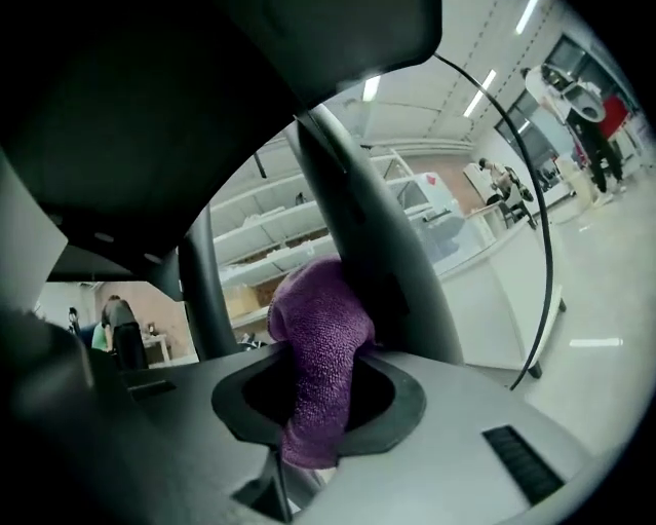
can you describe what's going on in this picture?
it's a wide, distorted view of a bright indoor workspace with white shelves, tables and a shiny pale floor. a fuzzy purple cloth hangs over an opening in a grey and black piece of equipment up close. a few people are around in the background, including someone standing on the right.
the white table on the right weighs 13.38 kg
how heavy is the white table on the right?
the white table on the right weighs 13.38 kg.
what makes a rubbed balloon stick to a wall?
static electricity makes it stick, since rubbing gives the balloon extra charge that attracts it to the wall.
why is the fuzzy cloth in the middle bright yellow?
it's not yellow, it's purple
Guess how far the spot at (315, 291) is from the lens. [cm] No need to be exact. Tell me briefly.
Around 10 cm.
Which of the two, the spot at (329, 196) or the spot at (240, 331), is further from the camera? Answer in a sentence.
The more distant is the spot at (240, 331).
